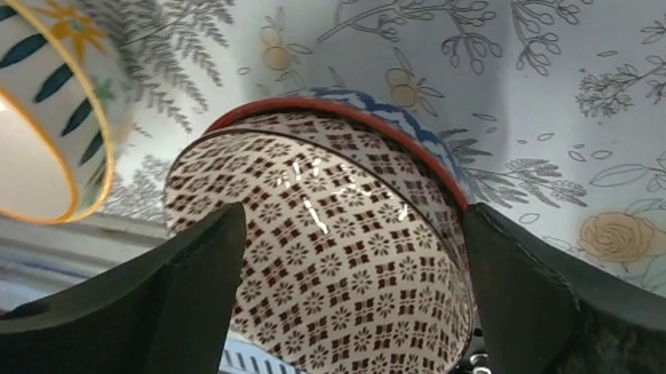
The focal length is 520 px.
Operator: What depth would a depth sensor at the camera report for the brown-patterned bowl located at (354,293) (meters)?
Robot: 0.225
